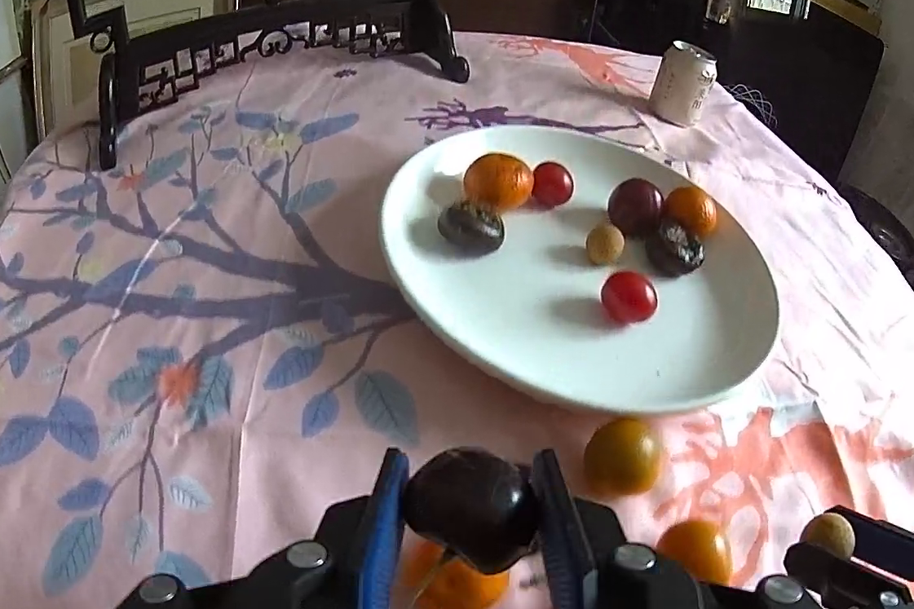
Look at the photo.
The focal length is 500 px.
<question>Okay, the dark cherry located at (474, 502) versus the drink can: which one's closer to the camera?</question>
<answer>the dark cherry</answer>
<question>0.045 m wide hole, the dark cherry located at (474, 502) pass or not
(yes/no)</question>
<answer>yes</answer>
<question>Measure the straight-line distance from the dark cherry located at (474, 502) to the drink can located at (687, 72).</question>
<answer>about 0.53 m</answer>
